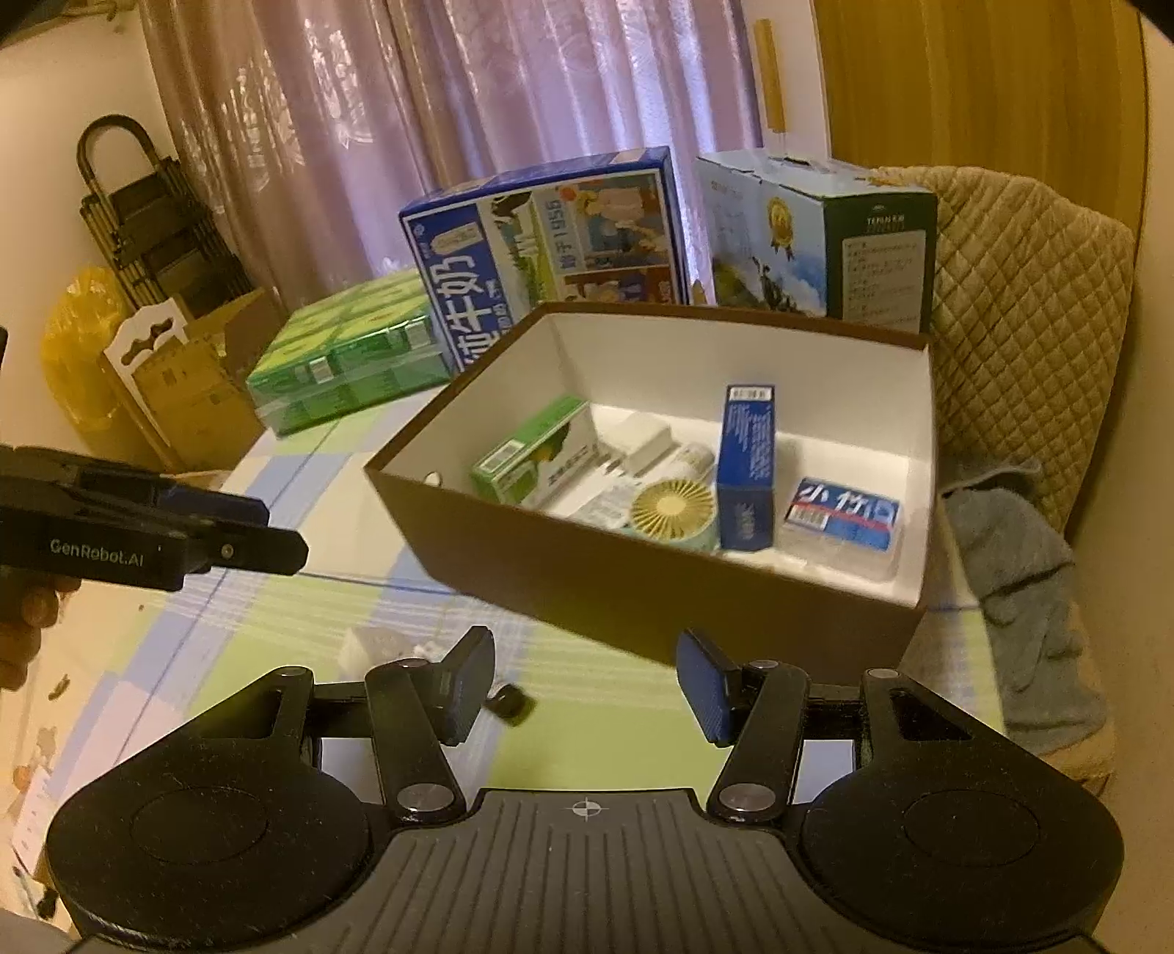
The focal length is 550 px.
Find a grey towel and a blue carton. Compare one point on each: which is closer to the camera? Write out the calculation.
Grey towel: pixel (1017, 561), depth ≈ 51.2 cm
Blue carton: pixel (748, 422), depth ≈ 38.4 cm
Depths: 38.4 < 51.2
Closer to the camera: blue carton
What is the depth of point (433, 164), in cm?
127.1
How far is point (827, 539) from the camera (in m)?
0.342
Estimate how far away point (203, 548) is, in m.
0.157
